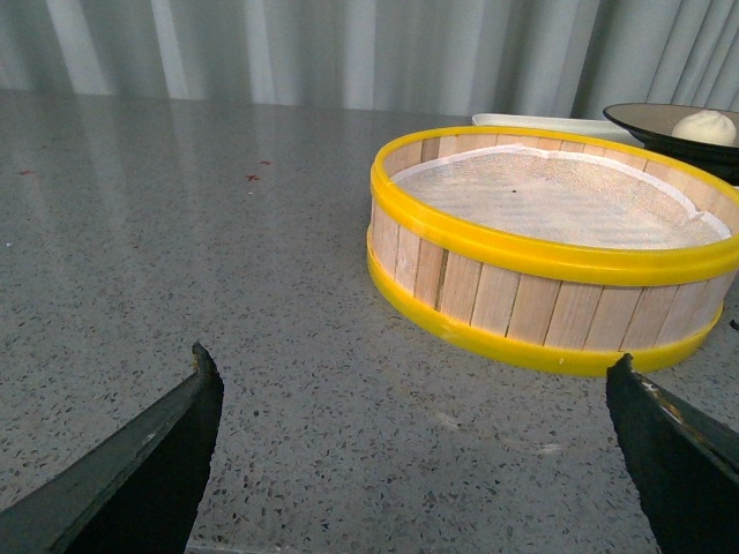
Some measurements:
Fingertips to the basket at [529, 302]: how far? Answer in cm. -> 12.5 centimetres.
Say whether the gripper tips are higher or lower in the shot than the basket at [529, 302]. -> Lower.
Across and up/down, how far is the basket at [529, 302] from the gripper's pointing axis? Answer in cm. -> 6.4 centimetres to the right; 4.2 centimetres down.
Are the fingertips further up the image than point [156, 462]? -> Yes.
